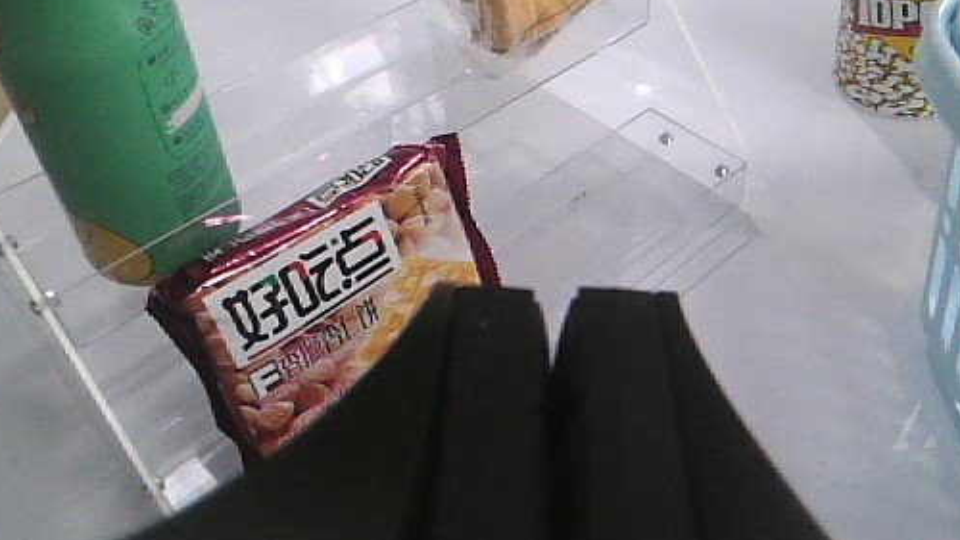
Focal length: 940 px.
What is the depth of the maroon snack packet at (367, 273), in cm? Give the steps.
True size: about 13.2 cm
Edge pixels: (200, 376), (468, 212)
Apparent size = sqrt((468 - 200)^2 + (376 - 212)^2) = 314 px
Distance = focal length * true size / apparent size = 940 * 13.2 / 314 = 39.5 cm
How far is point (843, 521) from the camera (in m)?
0.415
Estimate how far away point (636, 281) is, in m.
0.525
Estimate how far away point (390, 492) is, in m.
0.073
